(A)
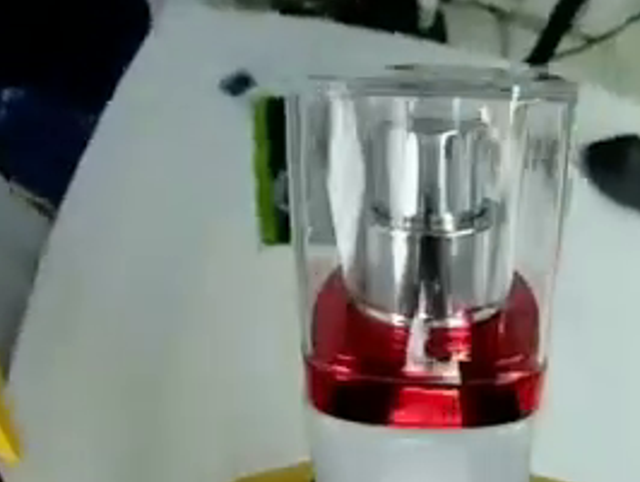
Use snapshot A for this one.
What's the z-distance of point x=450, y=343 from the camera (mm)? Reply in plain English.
The depth is 72 mm.
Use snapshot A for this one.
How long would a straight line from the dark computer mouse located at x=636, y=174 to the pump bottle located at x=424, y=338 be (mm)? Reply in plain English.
approx 339 mm
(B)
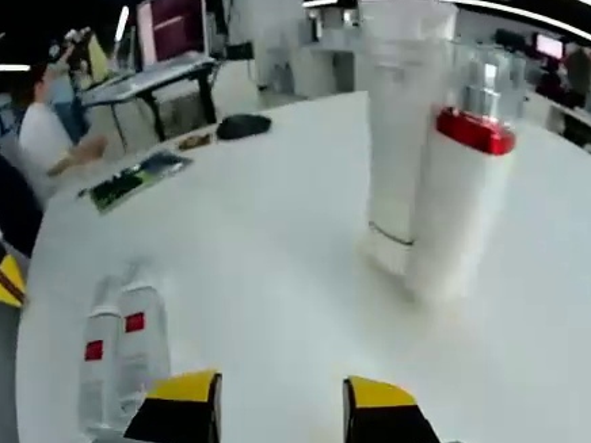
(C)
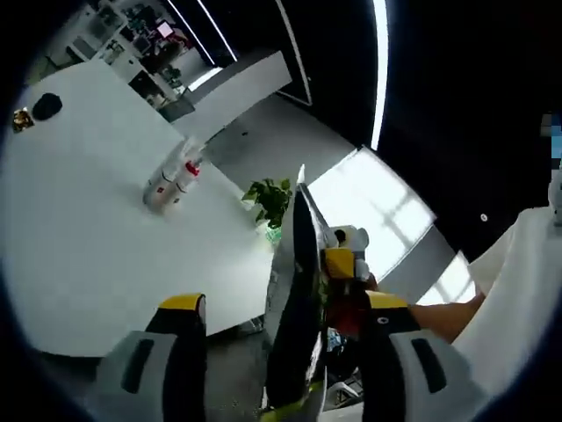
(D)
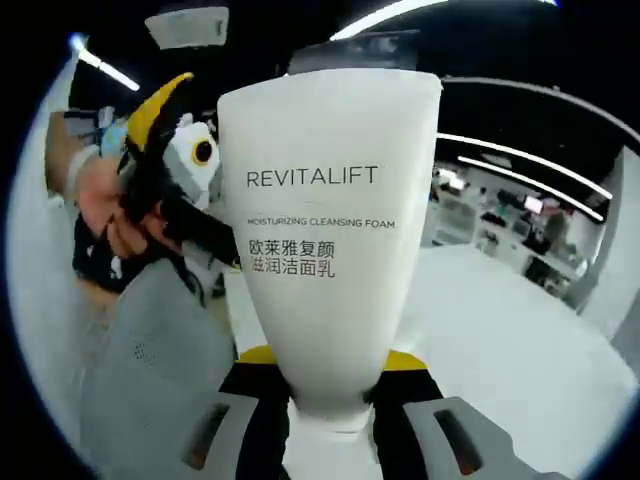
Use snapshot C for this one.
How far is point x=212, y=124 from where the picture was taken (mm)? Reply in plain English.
2639 mm.
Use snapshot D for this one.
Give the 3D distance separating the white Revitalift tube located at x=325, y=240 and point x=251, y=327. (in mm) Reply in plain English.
About 329 mm.
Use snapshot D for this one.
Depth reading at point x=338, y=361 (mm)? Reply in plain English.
Somewhere near 63 mm.
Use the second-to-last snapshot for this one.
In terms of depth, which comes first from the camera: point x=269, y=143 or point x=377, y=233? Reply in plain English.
Point x=377, y=233 is nearer.
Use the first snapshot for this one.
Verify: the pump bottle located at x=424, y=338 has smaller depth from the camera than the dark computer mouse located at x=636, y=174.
Yes.
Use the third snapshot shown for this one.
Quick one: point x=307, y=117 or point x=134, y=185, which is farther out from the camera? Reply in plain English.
Point x=307, y=117, I'd say.
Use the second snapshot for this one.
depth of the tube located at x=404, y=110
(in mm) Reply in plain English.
I'd estimate 145 mm.
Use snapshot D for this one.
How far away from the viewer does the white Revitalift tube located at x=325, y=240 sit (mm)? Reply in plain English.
Looks like 50 mm.
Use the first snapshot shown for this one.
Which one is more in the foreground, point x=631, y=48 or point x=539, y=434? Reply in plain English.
Pretty sure it's point x=539, y=434.
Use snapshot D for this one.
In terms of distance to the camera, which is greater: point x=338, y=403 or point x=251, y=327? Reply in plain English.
It's point x=251, y=327.
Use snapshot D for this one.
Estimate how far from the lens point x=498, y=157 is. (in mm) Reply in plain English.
Close to 3179 mm.
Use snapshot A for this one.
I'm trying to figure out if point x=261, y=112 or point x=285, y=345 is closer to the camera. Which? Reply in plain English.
Point x=285, y=345, by the look of it.
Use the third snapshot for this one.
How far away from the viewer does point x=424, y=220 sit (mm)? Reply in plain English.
Estimated at 2186 mm.
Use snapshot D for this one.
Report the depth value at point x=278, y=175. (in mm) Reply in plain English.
Approximately 45 mm.
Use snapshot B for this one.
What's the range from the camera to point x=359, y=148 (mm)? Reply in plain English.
Depth: 411 mm.
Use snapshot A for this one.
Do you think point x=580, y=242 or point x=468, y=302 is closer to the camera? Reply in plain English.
point x=468, y=302
